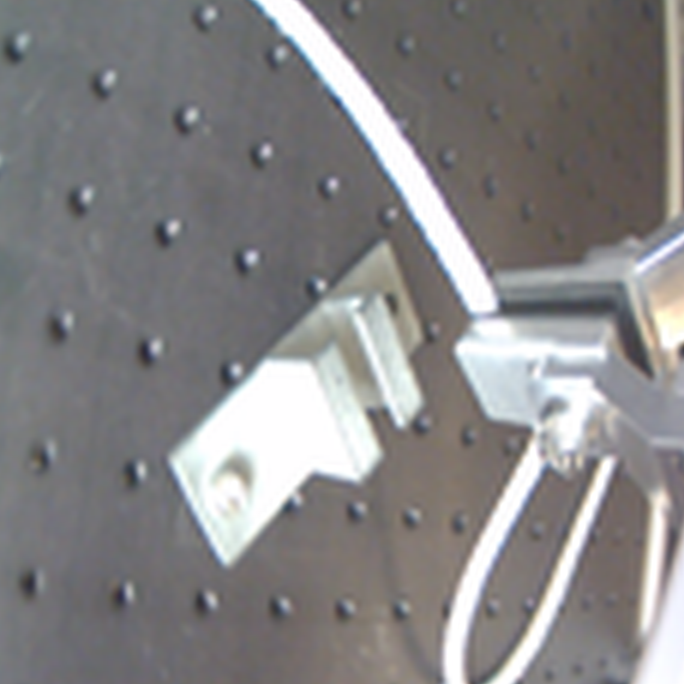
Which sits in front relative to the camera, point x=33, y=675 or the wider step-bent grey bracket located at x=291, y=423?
That's point x=33, y=675.
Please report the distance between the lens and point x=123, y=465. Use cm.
I'd estimate 15.9 centimeters.
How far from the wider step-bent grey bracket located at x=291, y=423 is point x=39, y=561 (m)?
About 0.075 meters apart.
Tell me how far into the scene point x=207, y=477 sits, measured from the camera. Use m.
0.170 meters from the camera.
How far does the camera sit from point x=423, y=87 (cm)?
Roughly 22.2 centimeters from the viewpoint.
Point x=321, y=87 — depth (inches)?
Estimated at 7.7 inches.
